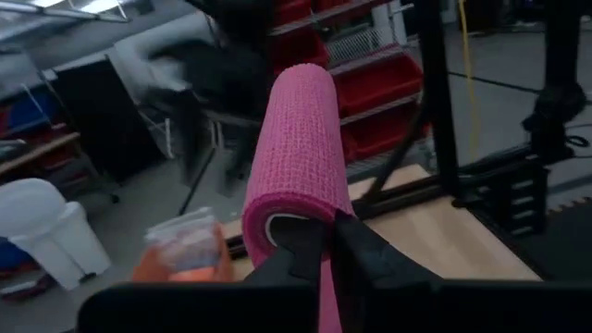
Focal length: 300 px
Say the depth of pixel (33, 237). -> 2.12m
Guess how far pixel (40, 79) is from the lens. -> 4.25m
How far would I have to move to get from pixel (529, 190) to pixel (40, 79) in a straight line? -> 5.70m
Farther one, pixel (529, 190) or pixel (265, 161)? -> pixel (529, 190)
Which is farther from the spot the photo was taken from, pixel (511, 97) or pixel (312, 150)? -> pixel (511, 97)
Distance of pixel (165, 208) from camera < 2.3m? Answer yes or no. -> no
